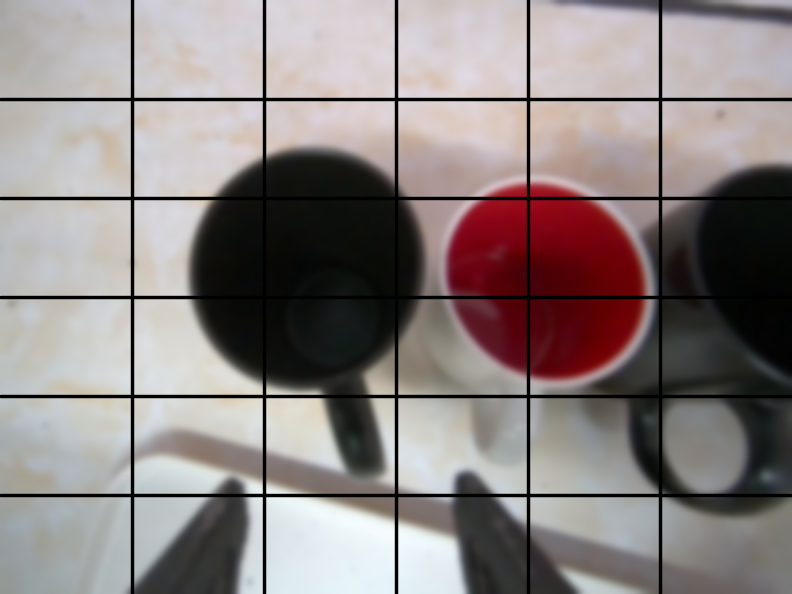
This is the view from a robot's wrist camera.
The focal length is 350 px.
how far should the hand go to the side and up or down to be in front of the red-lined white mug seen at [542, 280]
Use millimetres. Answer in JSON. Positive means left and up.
{"left_mm": -119, "up_mm": 2}
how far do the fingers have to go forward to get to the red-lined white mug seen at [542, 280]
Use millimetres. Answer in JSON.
{"value_mm": 126}
